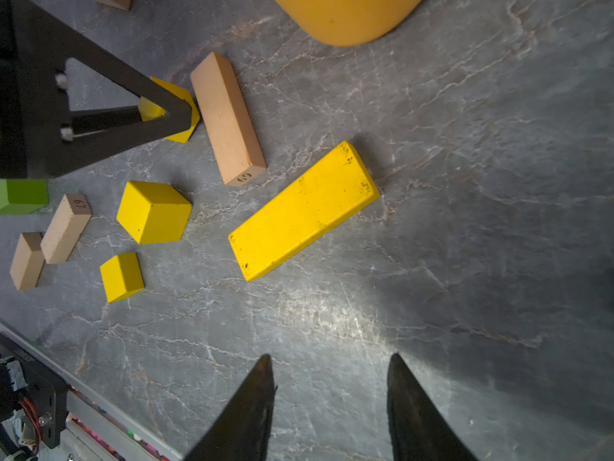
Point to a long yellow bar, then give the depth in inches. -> (x=303, y=211), 5 in
